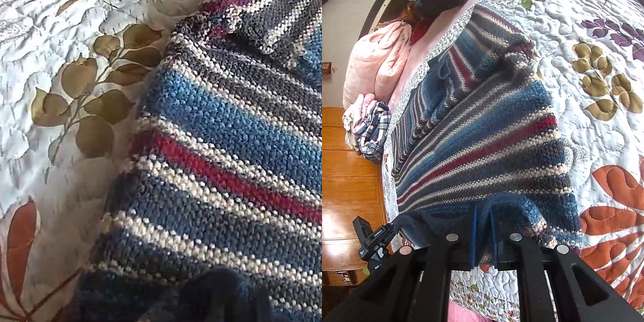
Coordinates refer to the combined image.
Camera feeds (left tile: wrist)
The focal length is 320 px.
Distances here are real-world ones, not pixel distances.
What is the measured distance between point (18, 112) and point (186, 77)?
0.300 feet

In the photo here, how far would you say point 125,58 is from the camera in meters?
0.181

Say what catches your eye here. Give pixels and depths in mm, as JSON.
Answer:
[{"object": "striped knit sweater", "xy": [289, 171], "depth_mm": 164}, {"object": "sleeve", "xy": [316, 21], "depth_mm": 225}]

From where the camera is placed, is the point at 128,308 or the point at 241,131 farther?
the point at 241,131

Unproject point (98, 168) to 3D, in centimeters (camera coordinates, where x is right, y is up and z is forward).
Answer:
(-3.0, -0.3, 15.2)

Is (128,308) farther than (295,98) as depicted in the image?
No

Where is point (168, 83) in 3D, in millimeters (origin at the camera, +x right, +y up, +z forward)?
(3, 40, 161)

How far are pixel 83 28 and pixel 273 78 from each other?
4.87 inches

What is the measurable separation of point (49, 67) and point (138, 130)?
0.071 m

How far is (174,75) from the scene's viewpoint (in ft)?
0.538

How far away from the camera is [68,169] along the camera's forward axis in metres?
0.150

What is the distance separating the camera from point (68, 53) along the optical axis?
177 mm

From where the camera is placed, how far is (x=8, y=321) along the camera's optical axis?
11.7 cm

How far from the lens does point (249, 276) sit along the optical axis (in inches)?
5.37

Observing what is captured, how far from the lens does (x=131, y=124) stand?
0.537 ft

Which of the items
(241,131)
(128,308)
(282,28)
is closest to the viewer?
(128,308)

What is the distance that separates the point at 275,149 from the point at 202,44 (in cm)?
7.7

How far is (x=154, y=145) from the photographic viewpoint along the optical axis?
14.3cm
